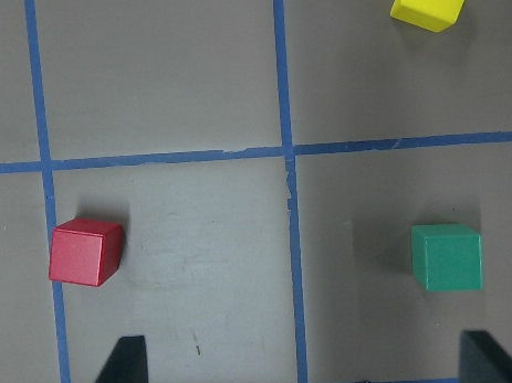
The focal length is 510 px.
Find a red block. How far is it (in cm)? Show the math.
Location: (85, 246)
Endpoints: (51, 247), (120, 257)
Size in pixels = √((120 - 51)² + (257 - 247)²) = 70 px
True size ≈ 6.5 cm
Depth = focal length × true size / size in pixels = 510 × 6.5 / 70 = 47.4 cm
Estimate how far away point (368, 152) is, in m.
0.491
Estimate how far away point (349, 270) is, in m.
0.500
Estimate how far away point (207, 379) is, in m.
0.515
